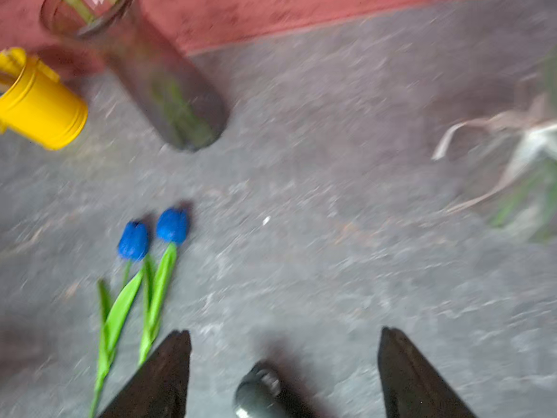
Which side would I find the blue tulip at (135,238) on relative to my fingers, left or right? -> Left.
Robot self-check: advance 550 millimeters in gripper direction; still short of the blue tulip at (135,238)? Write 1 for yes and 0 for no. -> 0
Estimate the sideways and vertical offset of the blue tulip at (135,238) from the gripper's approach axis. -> Left: 178 millimeters; down: 157 millimeters.
